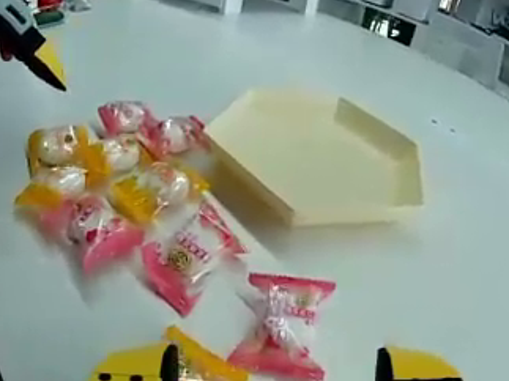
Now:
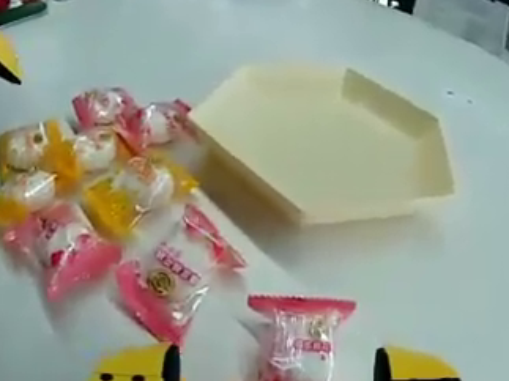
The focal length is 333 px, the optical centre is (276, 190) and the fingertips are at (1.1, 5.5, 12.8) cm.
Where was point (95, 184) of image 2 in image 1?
[121, 181]
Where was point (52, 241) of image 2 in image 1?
[87, 222]
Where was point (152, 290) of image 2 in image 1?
[171, 265]
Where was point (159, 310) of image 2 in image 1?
[176, 283]
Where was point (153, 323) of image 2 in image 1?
[170, 293]
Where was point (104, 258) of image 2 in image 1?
[130, 240]
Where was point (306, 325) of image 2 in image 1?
[294, 298]
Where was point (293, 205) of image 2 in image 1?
[289, 207]
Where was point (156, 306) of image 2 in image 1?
[174, 279]
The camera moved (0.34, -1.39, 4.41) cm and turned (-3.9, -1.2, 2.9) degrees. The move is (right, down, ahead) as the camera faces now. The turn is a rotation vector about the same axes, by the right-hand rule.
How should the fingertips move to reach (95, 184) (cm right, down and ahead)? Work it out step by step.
Same point in image 1: (121, 181)
Lens distortion: too large to triangulate
Estimated depth ≈ 19.6 cm
Right of the camera ≈ -11.9 cm
Down from the camera ≈ -0.4 cm
From the fingertips = (right, down, depth) − fingertips = (-11.9, -0.4, 19.6) − (1.1, 5.5, 12.8) = (-13.0, -5.9, 6.8) cm
Between the fingers? no
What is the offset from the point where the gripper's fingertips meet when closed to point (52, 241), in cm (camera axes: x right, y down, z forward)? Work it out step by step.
Same point in image 1: (87, 222)
Lens distortion: too large to triangulate
Estimated depth ≈ 14.7 cm
Right of the camera ≈ -11.9 cm
Down from the camera ≈ 2.7 cm
From the fingertips = (right, down, depth) − fingertips = (-11.9, 2.7, 14.7) − (1.1, 5.5, 12.8) = (-13.0, -2.8, 1.9) cm
Between the fingers? no
